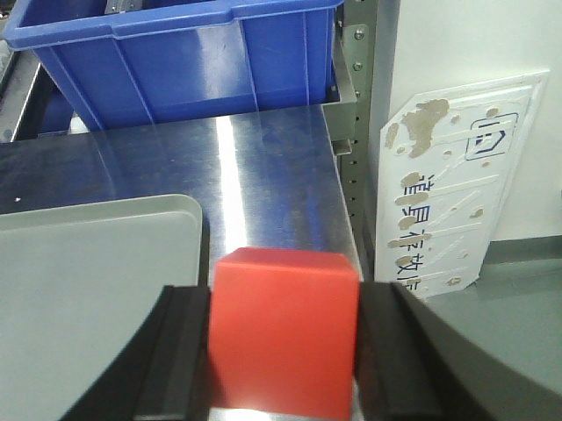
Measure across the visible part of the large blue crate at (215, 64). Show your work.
Actual size ≈ 31.5 cm
Edges: (44, 64), (330, 64)
Size in pixels = 330 - 44 = 286 px
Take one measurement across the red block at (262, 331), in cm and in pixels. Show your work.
Actual size ≈ 3.2 cm
Edges: (210, 327), (354, 338)
Size in pixels = √((354 - 210)² + (338 - 327)²) = 144 px
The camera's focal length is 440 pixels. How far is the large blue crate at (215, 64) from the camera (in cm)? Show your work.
Distance from the camera = focal length · actual size / size in pixels = 440 · 31.5 / 286 = 48.5 cm
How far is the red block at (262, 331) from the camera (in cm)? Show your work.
Distance from the camera = focal length · actual size / size in pixels = 440 · 3.2 / 144 = 9.8 cm
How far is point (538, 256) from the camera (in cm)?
119.7
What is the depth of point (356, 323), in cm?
10.1
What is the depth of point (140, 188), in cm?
46.1
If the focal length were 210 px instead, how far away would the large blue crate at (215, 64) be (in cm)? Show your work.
Distance from the camera = focal length · actual size / size in pixels = 210 · 31.5 / 286 = 23.1 cm
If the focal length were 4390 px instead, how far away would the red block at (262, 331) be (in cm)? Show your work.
Distance from the camera = focal length · actual size / size in pixels = 4390 · 3.2 / 144 = 97.6 cm
